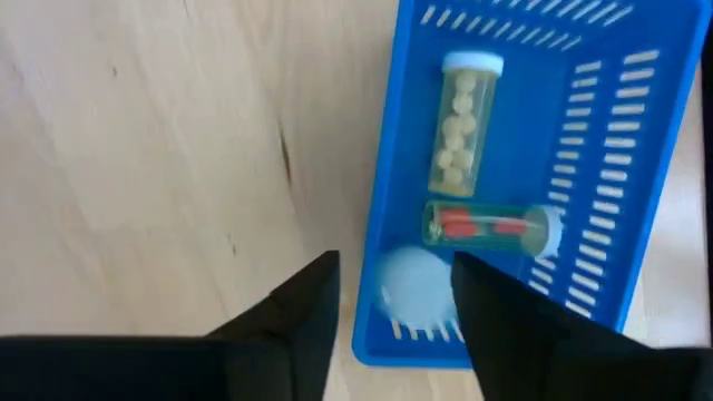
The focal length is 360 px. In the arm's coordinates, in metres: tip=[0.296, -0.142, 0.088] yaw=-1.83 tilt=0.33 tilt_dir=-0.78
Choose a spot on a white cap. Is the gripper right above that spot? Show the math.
White cap: pixel (474, 60)
Going straight down, the gripper lands at: (344, 220)
Error right in the image: about 0.065 m
Error up in the image: about 0.090 m
Image right, in the arm's axes = (cos(yaw), sin(yaw)) = (cos(-1.83), sin(-1.83)) = (-0.256, -0.967)
Image up, in the arm's axes = (-sin(yaw), cos(yaw)) = (0.967, -0.256)
Move = error right * image right + error up * image up = 0.065 * (-0.256, -0.967) + 0.090 * (0.967, -0.256) = (0.070, -0.086) m
Goal = tip + move = (0.296, -0.142) + (0.070, -0.086) = (0.366, -0.228) m
Distance to move = sqrt(0.070^2 + (-0.086)^2) = 0.111 m
Lined up (within 0.02 m)? 0.111 >= 0.02, so no
